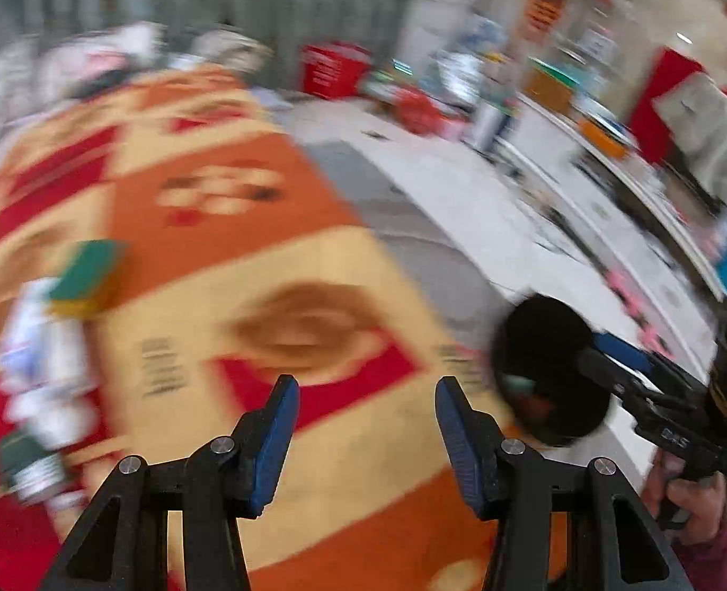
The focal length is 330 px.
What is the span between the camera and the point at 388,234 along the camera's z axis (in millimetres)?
1115

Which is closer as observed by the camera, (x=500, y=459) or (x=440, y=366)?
(x=500, y=459)

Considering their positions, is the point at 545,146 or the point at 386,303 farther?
the point at 545,146

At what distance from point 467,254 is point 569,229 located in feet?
2.48

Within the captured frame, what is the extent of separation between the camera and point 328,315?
0.30m

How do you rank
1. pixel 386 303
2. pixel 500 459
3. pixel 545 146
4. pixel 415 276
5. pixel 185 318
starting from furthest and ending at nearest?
pixel 545 146 → pixel 415 276 → pixel 386 303 → pixel 185 318 → pixel 500 459

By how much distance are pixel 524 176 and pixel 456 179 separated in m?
0.44

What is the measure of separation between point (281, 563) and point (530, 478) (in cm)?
20.6

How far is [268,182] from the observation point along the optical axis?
40.1 cm

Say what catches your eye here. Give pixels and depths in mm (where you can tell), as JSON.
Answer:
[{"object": "green-and-yellow sponge", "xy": [88, 278], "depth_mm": 232}, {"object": "black trash bin", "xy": [551, 373]}]

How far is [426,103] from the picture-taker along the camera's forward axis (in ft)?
5.28

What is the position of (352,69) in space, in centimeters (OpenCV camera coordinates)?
(-7.4, -142.2, 169.6)

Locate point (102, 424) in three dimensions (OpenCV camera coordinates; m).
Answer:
(-0.220, 0.106, 0.193)

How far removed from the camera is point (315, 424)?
0.783 feet

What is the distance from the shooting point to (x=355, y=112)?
1.75 m

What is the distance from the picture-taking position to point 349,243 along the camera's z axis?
36.1cm

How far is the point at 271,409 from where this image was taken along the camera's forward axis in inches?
3.74

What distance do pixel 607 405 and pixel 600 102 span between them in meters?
1.84
